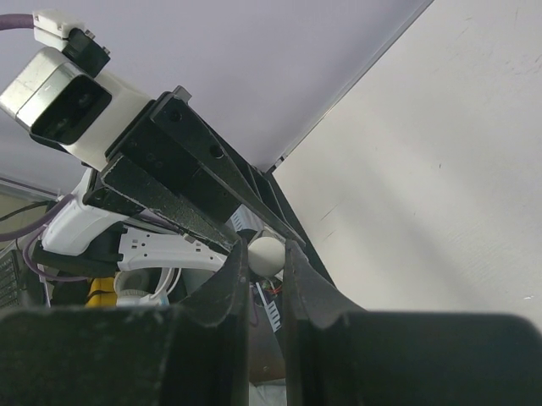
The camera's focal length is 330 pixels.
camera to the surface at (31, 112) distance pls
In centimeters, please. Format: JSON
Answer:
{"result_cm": 16.4}
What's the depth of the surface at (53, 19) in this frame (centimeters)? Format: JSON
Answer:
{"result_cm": 16.7}
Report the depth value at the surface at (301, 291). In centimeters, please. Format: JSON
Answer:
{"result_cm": 8.8}
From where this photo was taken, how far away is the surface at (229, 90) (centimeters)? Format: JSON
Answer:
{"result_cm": 72.9}
